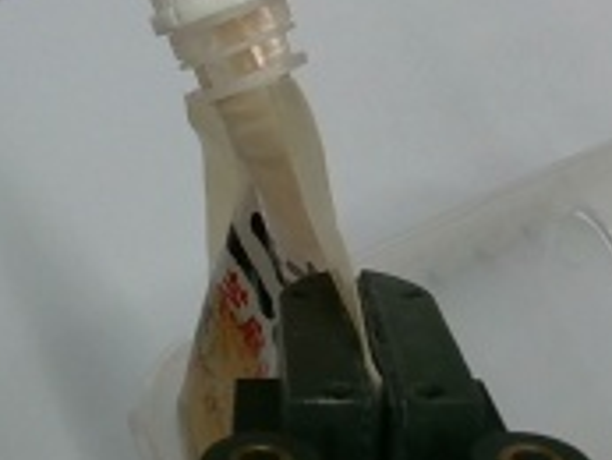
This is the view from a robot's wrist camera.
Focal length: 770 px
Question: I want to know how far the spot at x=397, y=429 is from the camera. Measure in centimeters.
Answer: 7.6 centimeters

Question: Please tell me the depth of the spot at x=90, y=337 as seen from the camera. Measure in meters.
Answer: 0.293 meters

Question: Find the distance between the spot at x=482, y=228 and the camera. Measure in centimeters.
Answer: 33.7 centimeters

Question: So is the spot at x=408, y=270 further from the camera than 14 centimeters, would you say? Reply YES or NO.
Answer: YES

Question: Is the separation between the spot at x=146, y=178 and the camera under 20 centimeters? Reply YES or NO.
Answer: NO

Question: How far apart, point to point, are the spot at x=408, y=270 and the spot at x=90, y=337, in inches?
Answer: 5.2 inches

